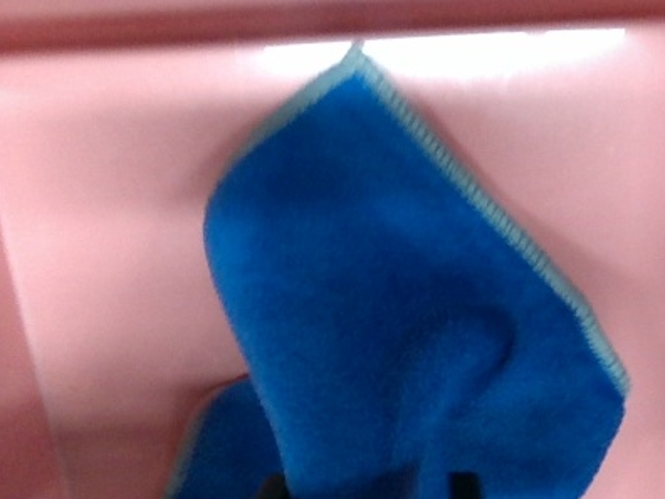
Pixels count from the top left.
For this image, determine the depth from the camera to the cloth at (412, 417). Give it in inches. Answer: 6.8 inches
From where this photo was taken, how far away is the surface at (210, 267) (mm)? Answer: 193 millimetres
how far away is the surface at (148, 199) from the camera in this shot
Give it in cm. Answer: 20.7 centimetres
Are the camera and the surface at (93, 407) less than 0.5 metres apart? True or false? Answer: true
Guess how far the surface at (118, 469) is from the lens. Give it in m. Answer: 0.234 metres
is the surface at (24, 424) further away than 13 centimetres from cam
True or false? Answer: true
